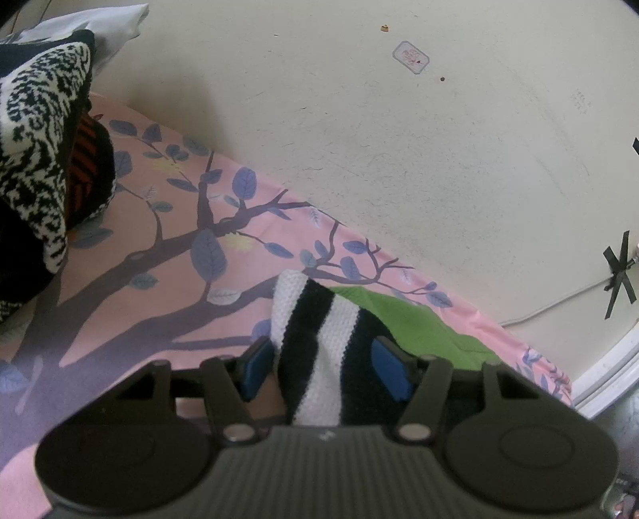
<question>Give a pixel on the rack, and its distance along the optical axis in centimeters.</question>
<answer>no rack visible</answer>
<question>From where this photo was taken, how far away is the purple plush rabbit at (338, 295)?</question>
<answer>purple plush rabbit not visible</answer>
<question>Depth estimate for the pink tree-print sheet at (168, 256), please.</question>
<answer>17 cm</answer>
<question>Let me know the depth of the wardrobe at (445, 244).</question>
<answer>wardrobe not found</answer>
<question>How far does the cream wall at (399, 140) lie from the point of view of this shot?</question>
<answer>28 cm</answer>
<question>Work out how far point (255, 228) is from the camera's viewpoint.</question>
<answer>26 cm</answer>
